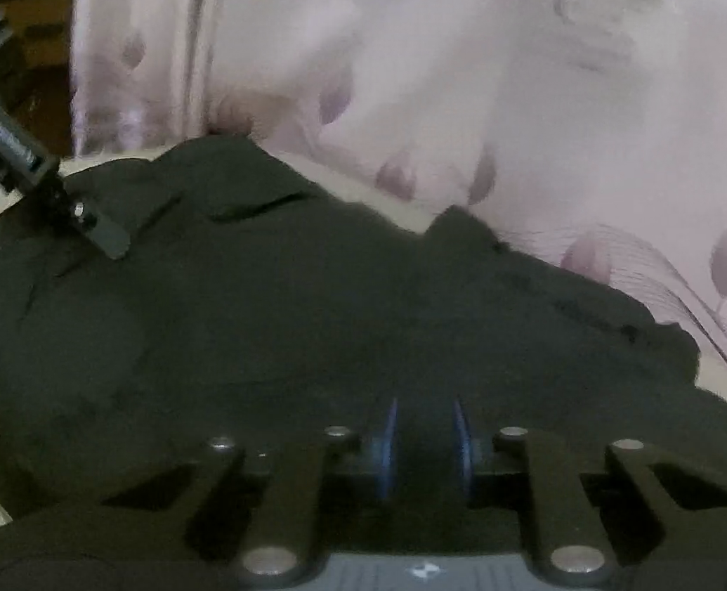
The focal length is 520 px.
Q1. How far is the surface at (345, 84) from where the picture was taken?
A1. 21.7 inches, roughly.

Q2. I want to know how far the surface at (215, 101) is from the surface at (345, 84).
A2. The distance is about 7.7 inches.

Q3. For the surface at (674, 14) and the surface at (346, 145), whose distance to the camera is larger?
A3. The surface at (346, 145) is more distant.

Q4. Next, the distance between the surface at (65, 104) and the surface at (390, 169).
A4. Around 29.8 inches, point to point.

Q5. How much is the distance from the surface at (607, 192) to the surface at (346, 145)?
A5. The distance is about 11.8 inches.

